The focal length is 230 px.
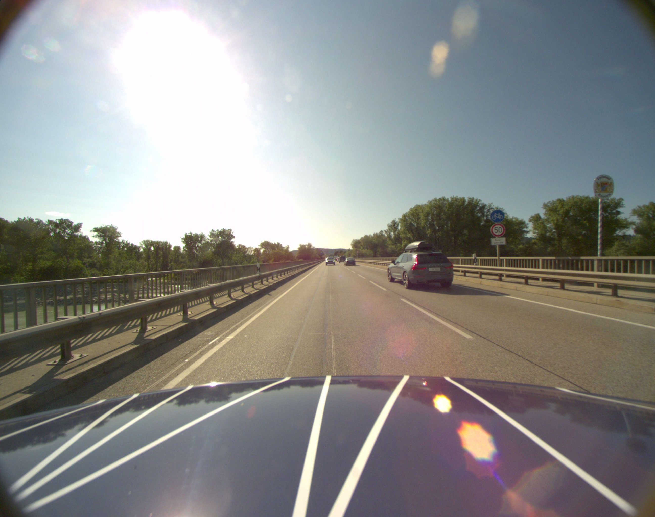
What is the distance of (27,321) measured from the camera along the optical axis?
3694 millimetres

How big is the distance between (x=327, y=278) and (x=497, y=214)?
37.0ft

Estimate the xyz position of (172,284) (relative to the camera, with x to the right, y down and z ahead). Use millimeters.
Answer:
(-4852, 732, 7144)

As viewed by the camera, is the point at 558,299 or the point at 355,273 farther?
the point at 355,273

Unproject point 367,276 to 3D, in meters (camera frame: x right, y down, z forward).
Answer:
(2.98, 1.16, 17.98)

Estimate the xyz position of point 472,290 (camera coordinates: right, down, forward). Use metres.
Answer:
(5.87, 1.21, 9.36)

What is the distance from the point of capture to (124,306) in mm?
5449

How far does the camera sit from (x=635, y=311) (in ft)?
16.9

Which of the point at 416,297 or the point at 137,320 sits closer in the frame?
the point at 137,320

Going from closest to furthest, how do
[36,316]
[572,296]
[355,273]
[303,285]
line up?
[36,316], [572,296], [303,285], [355,273]

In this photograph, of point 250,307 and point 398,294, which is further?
point 398,294

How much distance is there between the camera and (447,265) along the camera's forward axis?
29.1 feet

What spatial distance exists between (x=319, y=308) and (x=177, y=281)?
4.65 metres

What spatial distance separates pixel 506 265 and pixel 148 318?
45.5 feet

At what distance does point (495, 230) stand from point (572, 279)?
3.86 metres

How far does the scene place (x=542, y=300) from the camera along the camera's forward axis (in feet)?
23.4

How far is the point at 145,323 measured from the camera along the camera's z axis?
4218 millimetres

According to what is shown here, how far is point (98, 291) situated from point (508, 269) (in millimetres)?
14877

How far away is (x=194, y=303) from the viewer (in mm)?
5784

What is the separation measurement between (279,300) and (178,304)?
4.37 meters

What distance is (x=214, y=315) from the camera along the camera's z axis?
252 inches

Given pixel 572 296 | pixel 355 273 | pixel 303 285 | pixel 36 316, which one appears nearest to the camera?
pixel 36 316

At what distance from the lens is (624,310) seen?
5385 mm
